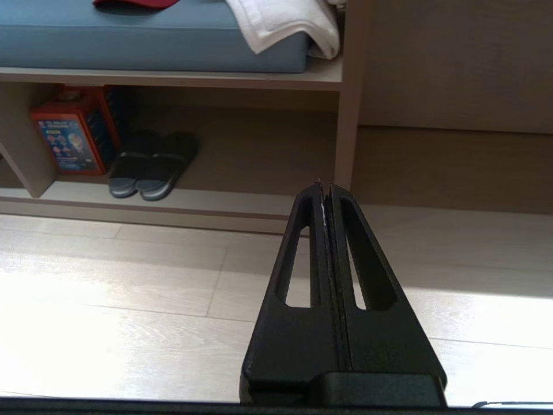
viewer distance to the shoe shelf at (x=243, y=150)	1.13 meters
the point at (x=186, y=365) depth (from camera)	0.76 meters
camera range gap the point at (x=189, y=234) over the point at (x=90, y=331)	0.19 meters
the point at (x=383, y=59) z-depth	1.15 meters
